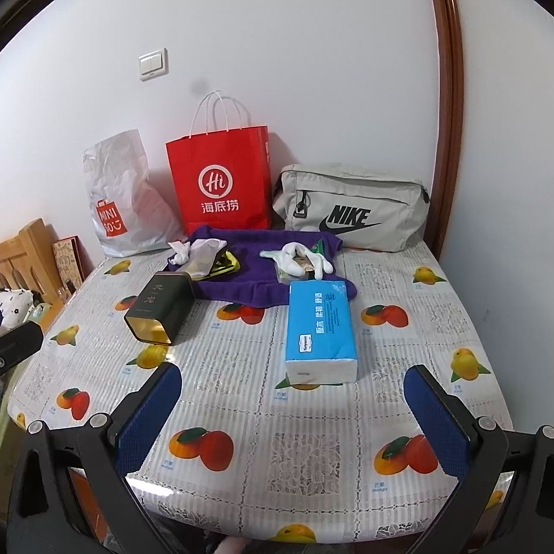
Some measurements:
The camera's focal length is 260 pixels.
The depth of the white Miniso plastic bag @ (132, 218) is 53 centimetres.
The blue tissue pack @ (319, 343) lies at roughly 32 centimetres from the camera.
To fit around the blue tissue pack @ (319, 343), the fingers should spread 8 centimetres.
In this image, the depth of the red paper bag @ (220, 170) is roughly 55 centimetres.
